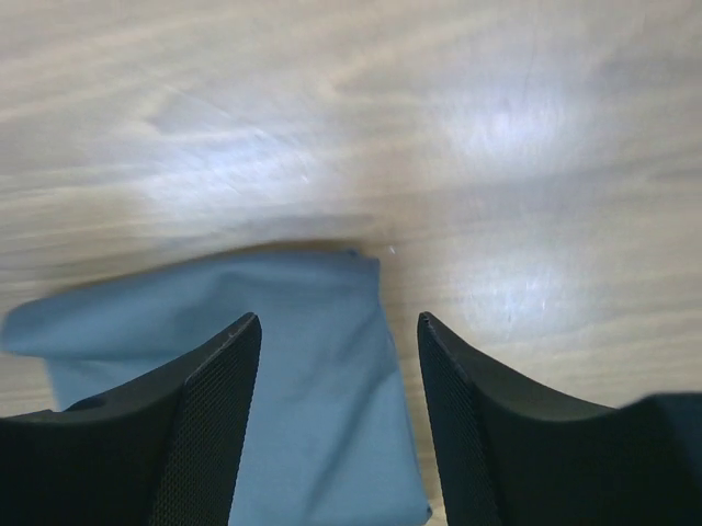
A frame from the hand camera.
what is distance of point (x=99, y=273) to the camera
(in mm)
Approximately 271mm.
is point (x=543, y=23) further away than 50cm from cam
No.
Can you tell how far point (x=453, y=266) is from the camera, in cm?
Approximately 24.7cm.
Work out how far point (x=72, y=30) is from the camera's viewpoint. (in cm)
Approximately 23.2cm.
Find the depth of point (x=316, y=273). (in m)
Approximately 0.222m.
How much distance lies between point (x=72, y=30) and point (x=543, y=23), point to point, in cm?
Approximately 24.8cm.
